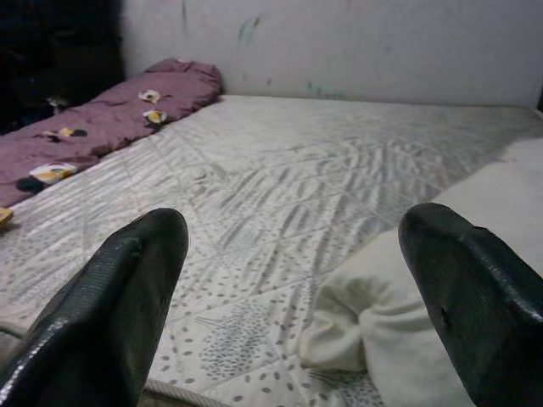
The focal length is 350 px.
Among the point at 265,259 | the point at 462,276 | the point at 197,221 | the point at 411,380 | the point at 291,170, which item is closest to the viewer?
the point at 462,276

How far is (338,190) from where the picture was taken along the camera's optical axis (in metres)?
0.712

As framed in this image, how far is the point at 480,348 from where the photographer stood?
0.067 m

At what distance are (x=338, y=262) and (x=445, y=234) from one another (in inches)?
17.25

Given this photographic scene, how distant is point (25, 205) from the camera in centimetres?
69.9

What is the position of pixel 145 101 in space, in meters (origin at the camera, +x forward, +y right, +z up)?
(1.385, -0.512, 0.408)

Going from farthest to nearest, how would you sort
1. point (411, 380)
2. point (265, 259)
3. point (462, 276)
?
point (265, 259)
point (411, 380)
point (462, 276)

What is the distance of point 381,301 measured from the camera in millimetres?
316

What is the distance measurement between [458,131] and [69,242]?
1031 mm

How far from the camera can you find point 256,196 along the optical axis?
27.41 inches

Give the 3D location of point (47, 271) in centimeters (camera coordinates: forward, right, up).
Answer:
(50.6, -32.9, -10.0)

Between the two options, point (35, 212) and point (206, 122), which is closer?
point (35, 212)

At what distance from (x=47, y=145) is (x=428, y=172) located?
1009 millimetres

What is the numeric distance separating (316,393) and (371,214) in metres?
0.358

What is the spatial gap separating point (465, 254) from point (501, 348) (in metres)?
0.018

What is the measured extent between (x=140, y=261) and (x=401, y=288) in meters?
0.280

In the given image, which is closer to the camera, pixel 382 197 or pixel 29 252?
pixel 29 252

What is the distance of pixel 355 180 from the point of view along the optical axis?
75.2 cm

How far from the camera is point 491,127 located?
1.054 m

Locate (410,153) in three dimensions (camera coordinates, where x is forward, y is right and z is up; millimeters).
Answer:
(886, 350, 129)

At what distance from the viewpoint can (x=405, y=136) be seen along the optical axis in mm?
997

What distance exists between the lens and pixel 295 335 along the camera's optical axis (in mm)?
393

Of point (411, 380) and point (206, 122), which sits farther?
point (206, 122)
